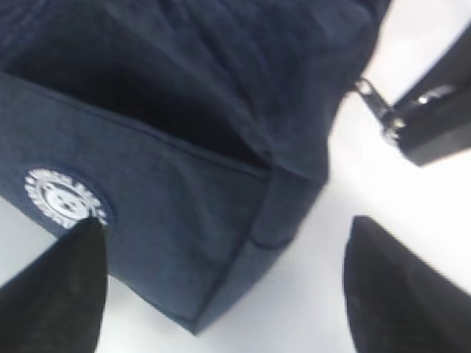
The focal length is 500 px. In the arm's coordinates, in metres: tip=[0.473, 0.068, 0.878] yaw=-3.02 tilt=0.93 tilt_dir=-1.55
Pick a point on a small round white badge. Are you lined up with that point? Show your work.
Small round white badge: at (66, 195)
Spot straight below the gripper: (184, 334)
Gap right in the picture ~ -0.050 m
Gap up in the picture ~ 0.036 m
Picture right, in the arm's axes = (cos(yaw), sin(yaw)) = (cos(-3.02), sin(-3.02)) = (-0.993, -0.121)
Picture up, in the arm's axes = (-sin(yaw), cos(yaw)) = (0.121, -0.993)
Move = gap right * picture right + gap up * picture up = -0.050 * (-0.993, -0.121) + 0.036 * (0.121, -0.993) = (0.054, -0.030) m
Target = tip + move = (0.473, 0.068) + (0.054, -0.030) = (0.527, 0.038) m
Length of the move = sqrt(0.054**2 + (-0.030)**2) = 0.062 m
Lined up (within 0.02 m)? 0.062 >= 0.02, so no
